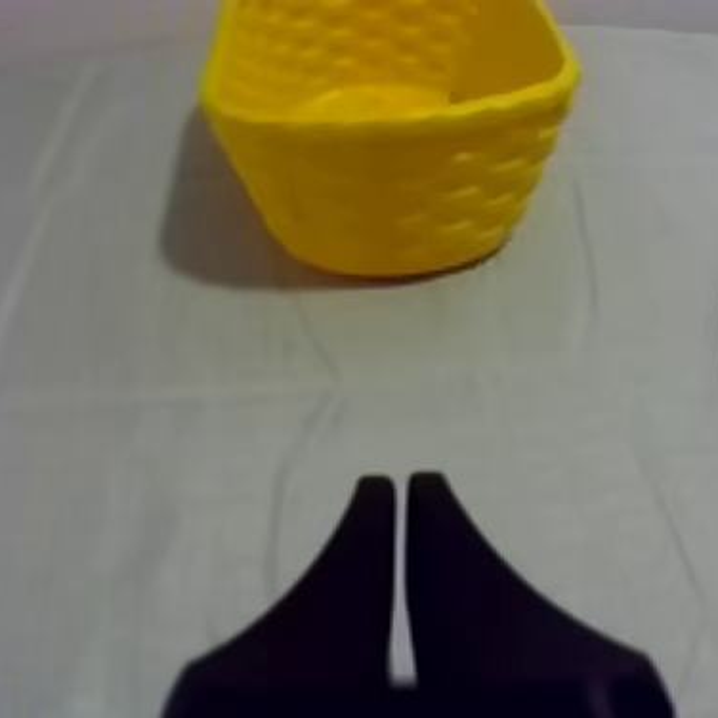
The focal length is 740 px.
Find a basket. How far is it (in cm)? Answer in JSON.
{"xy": [388, 163], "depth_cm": 32.7}
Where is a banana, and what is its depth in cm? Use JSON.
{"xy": [365, 96], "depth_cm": 51.8}
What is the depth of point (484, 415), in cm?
34.7
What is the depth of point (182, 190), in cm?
47.5
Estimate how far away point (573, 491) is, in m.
0.317
